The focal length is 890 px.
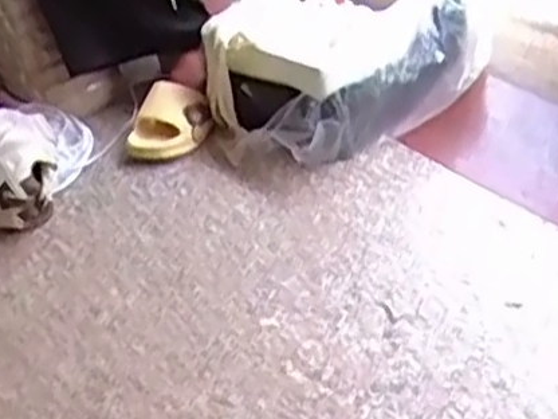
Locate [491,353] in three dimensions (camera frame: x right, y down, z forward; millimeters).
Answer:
(243, 165, 1011)

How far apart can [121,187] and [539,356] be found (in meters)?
0.69

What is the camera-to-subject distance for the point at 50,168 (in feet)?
4.28

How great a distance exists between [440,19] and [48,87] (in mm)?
627

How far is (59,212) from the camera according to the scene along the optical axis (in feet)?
4.42

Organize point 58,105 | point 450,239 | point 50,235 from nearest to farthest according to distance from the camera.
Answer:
1. point 450,239
2. point 50,235
3. point 58,105

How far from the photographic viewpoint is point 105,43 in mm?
1415

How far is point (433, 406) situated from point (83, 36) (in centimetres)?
80.9

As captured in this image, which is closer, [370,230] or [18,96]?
[370,230]

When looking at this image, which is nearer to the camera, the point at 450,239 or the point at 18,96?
the point at 450,239

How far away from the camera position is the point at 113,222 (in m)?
1.31

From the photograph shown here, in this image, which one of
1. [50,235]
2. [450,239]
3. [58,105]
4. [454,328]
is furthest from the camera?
[58,105]

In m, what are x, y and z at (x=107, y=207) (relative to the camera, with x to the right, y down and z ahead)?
(-0.255, -0.003, 1.344)

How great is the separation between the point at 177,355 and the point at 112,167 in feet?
1.38

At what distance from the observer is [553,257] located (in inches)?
44.05

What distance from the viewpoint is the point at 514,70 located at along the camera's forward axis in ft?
5.29

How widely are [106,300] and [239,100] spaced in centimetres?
37.7

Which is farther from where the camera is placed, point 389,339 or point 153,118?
point 153,118

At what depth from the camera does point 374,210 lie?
1239mm

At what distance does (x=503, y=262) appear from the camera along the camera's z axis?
1108mm

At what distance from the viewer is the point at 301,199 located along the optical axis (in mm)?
1267

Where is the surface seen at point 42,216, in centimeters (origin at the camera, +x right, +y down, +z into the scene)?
(-34.6, 1.1, 132.3)

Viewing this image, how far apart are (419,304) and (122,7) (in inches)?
25.71
